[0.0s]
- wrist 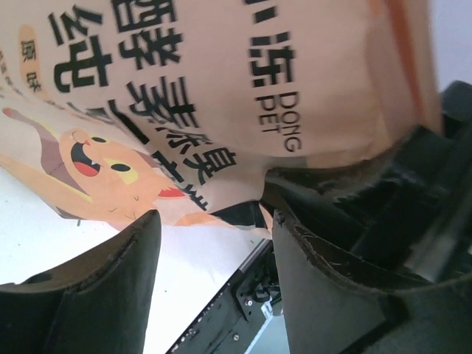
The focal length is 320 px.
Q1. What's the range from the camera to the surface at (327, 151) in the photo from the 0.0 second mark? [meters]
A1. Approx. 0.117 m

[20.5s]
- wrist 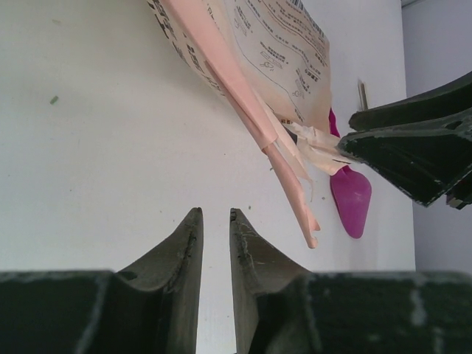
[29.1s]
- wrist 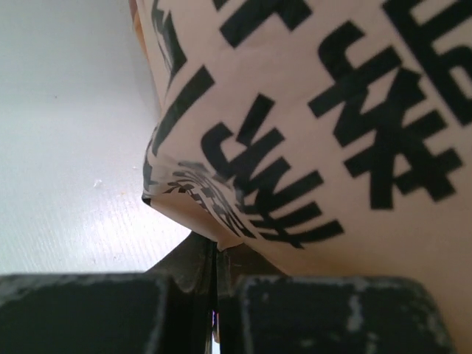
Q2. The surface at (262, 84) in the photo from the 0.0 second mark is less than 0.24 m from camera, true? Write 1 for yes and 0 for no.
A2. 1

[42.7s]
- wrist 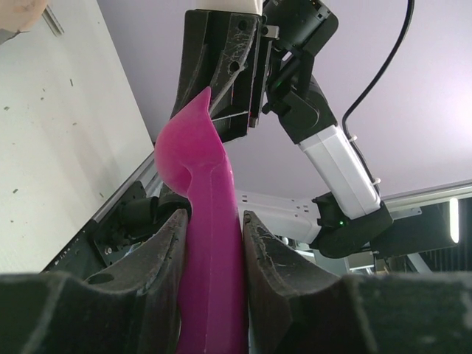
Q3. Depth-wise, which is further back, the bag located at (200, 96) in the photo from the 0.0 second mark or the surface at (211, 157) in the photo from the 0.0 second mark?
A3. The surface at (211, 157) in the photo from the 0.0 second mark

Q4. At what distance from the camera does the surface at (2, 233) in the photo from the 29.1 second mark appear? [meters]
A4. Approx. 0.183 m

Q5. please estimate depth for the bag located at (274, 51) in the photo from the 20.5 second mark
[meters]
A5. Approx. 0.292 m

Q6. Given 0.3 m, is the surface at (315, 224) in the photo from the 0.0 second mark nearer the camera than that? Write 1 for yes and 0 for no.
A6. 1

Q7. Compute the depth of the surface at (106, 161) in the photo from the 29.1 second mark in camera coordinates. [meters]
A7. Approx. 0.187 m

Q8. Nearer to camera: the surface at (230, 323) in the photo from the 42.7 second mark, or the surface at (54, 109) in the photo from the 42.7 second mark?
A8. The surface at (230, 323) in the photo from the 42.7 second mark

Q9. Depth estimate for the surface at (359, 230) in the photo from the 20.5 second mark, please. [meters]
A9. Approx. 0.506 m

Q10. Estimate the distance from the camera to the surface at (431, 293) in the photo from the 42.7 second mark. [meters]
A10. Approx. 0.033 m

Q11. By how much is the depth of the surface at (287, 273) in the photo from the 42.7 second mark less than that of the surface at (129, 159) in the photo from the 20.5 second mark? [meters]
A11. 0.192 m

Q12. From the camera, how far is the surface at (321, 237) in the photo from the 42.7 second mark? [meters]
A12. Approx. 0.507 m

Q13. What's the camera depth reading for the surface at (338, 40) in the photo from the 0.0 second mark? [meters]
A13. Approx. 0.089 m

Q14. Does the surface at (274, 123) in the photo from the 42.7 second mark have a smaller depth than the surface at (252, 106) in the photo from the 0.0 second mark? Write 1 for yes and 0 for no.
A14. 0

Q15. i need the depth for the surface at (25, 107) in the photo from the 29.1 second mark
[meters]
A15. Approx. 0.162 m

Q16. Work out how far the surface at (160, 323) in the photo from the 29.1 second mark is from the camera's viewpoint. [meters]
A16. Approx. 0.031 m

